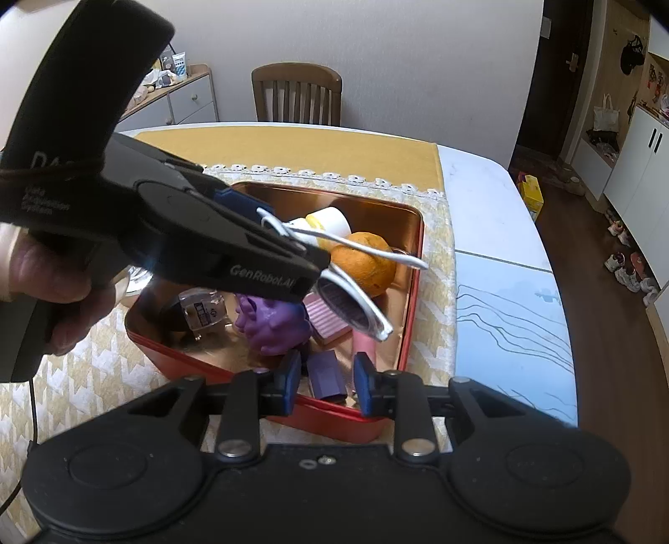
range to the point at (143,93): 77.0 cm
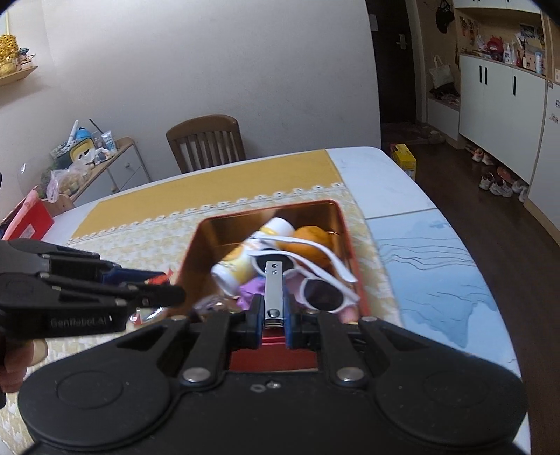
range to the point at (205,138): 116.8 cm
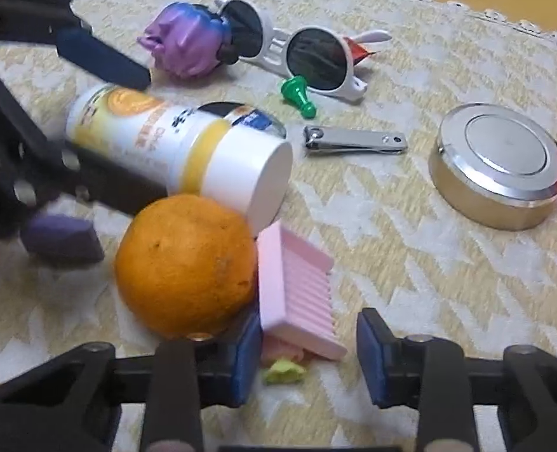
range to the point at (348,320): 19.0 cm
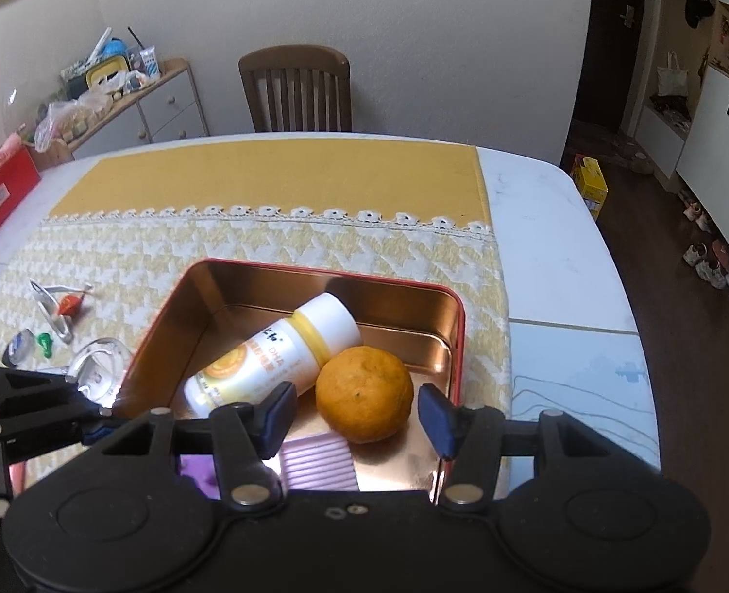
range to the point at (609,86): 188.8 cm
